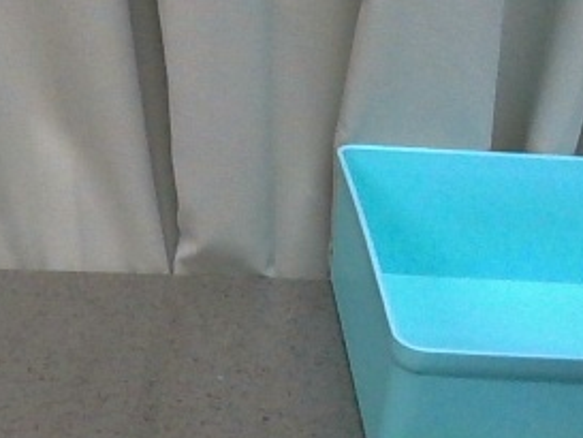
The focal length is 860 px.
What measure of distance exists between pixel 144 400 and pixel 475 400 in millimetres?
197

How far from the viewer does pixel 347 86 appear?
1.972 ft

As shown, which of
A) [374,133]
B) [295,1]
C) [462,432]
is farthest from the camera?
[374,133]

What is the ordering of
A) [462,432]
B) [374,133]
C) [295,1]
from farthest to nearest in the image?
1. [374,133]
2. [295,1]
3. [462,432]

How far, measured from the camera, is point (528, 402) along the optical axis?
17.28 inches

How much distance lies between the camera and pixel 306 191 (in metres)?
0.645

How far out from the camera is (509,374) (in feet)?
1.402

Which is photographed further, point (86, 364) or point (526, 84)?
point (526, 84)

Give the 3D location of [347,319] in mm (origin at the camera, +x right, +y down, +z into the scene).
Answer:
(35, 66, 565)

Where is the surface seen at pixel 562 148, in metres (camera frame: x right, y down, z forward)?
(0.187, -0.047, 0.641)

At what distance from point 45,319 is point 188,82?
0.621ft

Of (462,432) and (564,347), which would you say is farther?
(564,347)

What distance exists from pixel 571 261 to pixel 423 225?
0.118m

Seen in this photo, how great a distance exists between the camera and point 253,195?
0.621 metres

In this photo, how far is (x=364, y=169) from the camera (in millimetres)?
626

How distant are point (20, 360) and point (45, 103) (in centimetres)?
17.8

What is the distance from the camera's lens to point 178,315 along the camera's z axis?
602mm

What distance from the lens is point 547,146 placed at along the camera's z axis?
64.0 centimetres

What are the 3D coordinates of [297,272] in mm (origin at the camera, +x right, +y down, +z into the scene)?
(4, 42, 667)

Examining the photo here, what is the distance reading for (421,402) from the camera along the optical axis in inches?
17.19

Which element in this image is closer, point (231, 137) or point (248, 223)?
point (231, 137)

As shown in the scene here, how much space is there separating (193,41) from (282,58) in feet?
0.234

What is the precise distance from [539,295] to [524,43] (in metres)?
0.184
